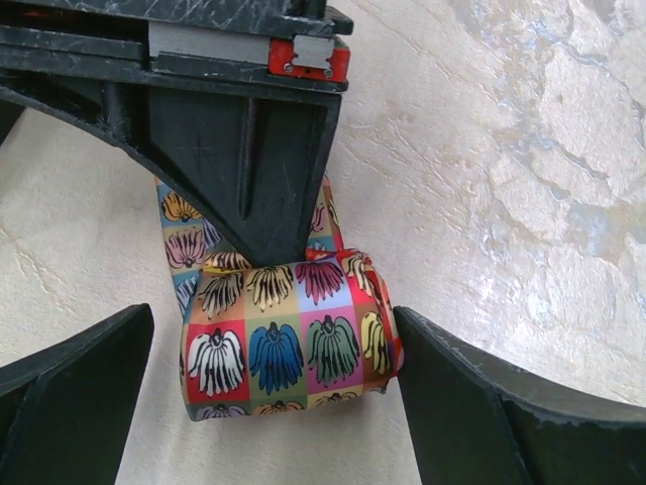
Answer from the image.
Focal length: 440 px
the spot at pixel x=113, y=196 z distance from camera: 195 millimetres
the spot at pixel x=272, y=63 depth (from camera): 105 millimetres
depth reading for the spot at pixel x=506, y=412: 74 millimetres
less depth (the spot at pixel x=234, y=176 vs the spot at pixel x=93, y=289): the spot at pixel x=234, y=176
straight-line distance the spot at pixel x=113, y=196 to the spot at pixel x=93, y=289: 44 millimetres
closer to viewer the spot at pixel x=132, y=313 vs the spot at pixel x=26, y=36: the spot at pixel x=26, y=36
